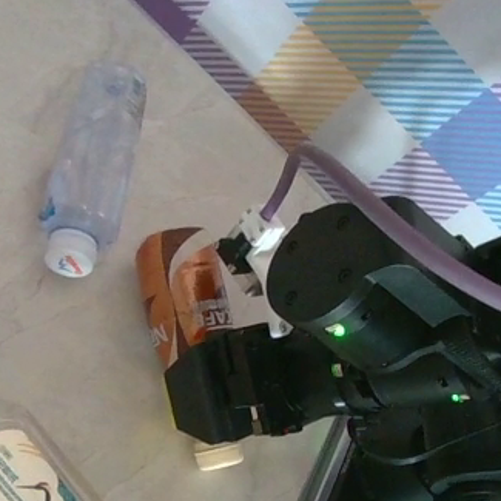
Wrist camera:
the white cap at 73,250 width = 1.2 in
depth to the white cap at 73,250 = 15.2 in
